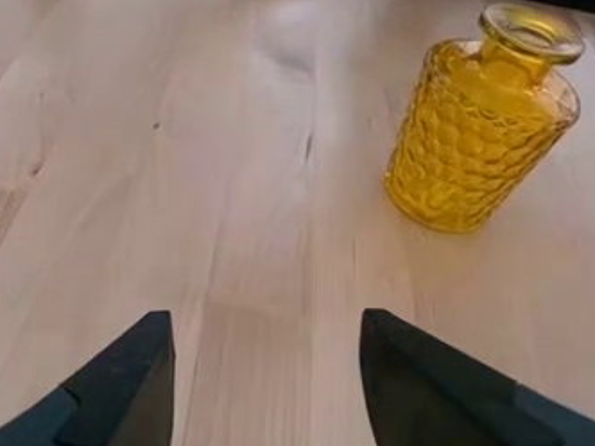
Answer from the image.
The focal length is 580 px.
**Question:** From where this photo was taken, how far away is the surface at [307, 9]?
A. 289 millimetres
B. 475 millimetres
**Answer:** B.

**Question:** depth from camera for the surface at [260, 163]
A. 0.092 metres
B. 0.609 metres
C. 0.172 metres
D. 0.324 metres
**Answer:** D.

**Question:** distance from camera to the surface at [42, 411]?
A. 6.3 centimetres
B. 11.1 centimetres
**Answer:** A.

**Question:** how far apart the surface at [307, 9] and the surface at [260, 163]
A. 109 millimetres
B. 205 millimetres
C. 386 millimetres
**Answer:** B.

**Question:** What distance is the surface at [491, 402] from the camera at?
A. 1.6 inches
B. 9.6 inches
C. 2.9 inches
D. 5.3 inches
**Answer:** C.

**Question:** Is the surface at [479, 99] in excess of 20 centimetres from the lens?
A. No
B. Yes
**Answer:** B.

